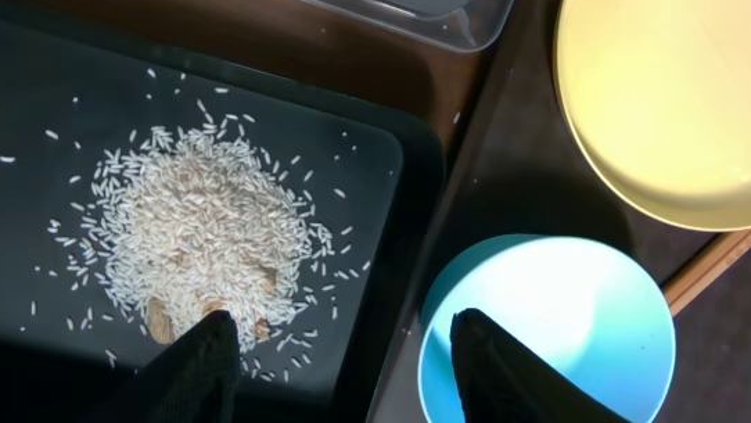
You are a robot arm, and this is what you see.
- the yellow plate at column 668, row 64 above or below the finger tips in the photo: above
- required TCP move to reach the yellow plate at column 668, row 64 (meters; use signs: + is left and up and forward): (-0.17, 0.02, 0.16)
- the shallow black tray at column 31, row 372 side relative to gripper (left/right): left
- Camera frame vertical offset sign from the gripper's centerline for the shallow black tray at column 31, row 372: down
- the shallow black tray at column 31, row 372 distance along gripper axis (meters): 0.09
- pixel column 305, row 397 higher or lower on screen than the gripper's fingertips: lower
